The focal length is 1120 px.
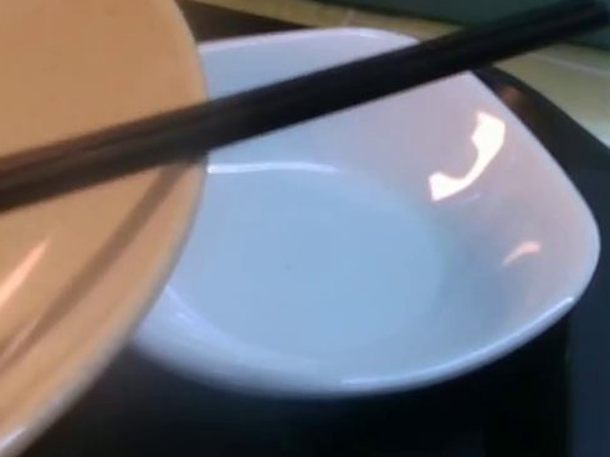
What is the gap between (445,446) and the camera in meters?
0.260

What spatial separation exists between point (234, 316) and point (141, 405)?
0.034m

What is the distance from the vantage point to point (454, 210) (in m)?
0.308

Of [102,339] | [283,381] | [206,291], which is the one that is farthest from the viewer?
[206,291]

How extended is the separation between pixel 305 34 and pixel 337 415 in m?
0.115

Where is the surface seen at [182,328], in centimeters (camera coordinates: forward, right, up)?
(26.2, -2.7, -2.3)

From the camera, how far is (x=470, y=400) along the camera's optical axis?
0.890 ft

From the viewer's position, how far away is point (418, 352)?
257 millimetres

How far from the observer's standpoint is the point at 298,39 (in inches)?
12.69

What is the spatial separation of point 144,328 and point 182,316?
3.4cm

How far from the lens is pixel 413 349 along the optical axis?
10.38 inches

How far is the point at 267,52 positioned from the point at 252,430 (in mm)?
113

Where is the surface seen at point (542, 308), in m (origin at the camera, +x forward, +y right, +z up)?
(0.256, 0.054, -0.019)

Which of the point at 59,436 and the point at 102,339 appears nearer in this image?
the point at 102,339

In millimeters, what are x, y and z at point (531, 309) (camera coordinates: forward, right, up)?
(258, 52, -19)

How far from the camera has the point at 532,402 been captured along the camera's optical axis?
26.0 centimetres

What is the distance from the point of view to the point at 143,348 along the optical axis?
235mm

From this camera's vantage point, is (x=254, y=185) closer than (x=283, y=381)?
No

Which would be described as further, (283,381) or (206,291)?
(206,291)

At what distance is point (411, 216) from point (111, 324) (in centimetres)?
15.1

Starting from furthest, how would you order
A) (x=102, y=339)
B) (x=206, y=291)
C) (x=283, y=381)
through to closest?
1. (x=206, y=291)
2. (x=283, y=381)
3. (x=102, y=339)

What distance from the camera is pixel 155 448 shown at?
9.98 inches

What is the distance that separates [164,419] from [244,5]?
0.593 ft
